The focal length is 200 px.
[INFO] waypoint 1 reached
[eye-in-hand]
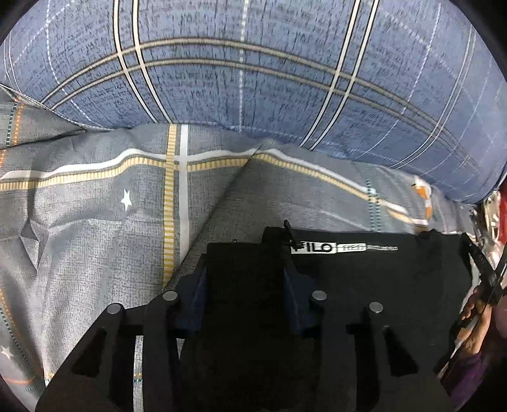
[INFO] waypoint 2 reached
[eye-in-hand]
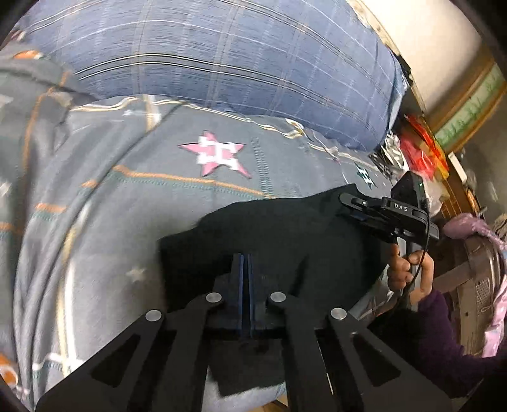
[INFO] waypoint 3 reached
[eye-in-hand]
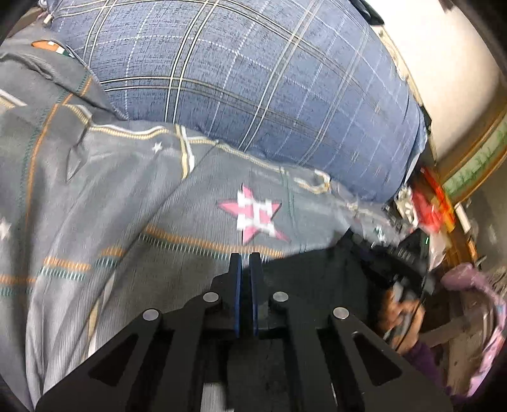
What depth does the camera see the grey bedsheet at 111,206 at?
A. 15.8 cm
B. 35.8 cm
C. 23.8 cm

A

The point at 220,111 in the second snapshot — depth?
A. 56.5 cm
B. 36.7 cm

B

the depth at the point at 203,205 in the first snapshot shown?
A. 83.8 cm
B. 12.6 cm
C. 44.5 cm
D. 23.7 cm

B

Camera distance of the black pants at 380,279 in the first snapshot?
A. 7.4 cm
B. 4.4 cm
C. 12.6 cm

C

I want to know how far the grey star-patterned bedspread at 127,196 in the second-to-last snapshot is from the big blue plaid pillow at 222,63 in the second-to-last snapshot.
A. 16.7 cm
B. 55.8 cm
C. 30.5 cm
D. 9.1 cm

C

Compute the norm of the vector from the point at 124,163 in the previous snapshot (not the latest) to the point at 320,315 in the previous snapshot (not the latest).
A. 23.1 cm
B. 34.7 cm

A

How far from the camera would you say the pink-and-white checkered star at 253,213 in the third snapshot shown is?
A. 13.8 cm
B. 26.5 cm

B

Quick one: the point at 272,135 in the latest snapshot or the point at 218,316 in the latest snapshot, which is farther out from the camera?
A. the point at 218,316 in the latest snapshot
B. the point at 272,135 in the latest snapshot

B

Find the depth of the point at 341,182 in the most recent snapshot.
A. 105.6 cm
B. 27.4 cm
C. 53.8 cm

C

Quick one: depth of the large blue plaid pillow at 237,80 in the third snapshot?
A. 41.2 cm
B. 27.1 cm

B

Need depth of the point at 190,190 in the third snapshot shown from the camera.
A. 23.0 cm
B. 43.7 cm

A

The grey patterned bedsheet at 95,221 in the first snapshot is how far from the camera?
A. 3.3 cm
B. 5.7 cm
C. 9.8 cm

C

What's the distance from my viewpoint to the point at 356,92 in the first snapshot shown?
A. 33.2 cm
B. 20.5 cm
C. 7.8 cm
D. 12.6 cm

D

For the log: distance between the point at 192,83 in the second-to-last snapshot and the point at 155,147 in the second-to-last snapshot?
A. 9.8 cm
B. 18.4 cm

B

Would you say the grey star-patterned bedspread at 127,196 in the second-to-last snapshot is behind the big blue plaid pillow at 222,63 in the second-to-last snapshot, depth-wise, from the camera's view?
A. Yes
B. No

B

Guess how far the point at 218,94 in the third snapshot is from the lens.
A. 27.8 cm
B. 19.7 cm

A

